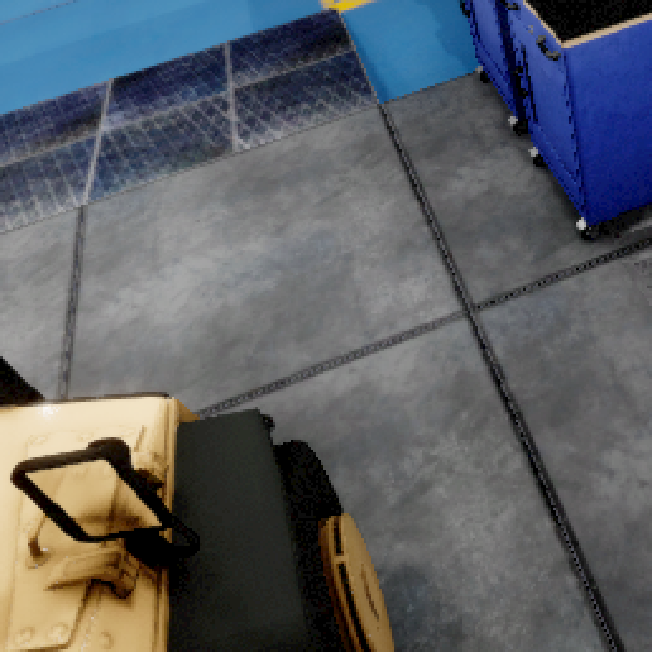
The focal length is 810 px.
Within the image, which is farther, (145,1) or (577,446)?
(145,1)

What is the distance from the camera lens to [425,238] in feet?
14.2

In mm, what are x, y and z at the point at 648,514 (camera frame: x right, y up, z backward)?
(1208, -689, -3045)

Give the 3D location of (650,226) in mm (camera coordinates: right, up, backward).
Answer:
(1640, 490, -3867)

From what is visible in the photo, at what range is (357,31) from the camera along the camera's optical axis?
6.43 m

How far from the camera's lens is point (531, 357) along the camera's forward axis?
11.9ft

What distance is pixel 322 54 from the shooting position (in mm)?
6154

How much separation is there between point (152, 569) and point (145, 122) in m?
4.65

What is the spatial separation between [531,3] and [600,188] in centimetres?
94

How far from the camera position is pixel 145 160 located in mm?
5730

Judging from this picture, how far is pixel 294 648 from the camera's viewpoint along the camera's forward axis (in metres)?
2.00

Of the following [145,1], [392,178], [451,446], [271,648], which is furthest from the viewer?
[145,1]

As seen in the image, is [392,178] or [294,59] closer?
[392,178]

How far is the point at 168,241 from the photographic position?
16.4 feet

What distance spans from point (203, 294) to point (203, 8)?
13.3 feet

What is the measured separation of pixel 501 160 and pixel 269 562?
10.0 ft

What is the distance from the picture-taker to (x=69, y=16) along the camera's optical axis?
8215 mm

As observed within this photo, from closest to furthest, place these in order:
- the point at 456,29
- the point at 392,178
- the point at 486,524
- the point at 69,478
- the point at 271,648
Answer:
the point at 69,478
the point at 271,648
the point at 486,524
the point at 392,178
the point at 456,29

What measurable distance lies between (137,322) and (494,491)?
86.8 inches

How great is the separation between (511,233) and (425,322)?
682 millimetres

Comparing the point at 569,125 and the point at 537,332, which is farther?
the point at 537,332

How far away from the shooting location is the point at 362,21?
6520 mm

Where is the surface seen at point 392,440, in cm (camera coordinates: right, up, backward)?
(31, -46, -363)
